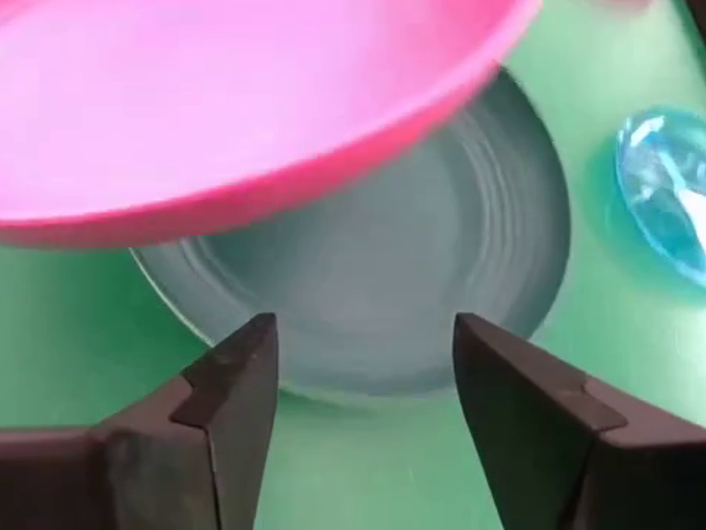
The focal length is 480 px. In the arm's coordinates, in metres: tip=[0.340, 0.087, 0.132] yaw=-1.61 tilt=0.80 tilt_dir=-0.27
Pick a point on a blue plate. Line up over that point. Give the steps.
Blue plate: at (705, 205)
Where the gripper would land: (279, 414)
Error right in the picture ≈ 0.323 m
Error up in the picture ≈ 0.162 m
Picture right, in the arm's axes = (cos(yaw), sin(yaw)) = (cos(-1.61), sin(-1.61)) = (-0.039, -0.999)
Picture up, in the arm's axes = (-sin(yaw), cos(yaw)) = (0.999, -0.039)
Move = error right · picture right + error up · picture up = 0.323 · (-0.039, -0.999) + 0.162 · (0.999, -0.039) = (0.149, -0.329) m
New position = tip + move = (0.340, 0.087) + (0.149, -0.329) = (0.489, -0.242) m
Length of the move = √(0.149² + (-0.329)²) = 0.361 m
Lined up before moving (within 0.02 m)? 0.361 ≥ 0.02, so no
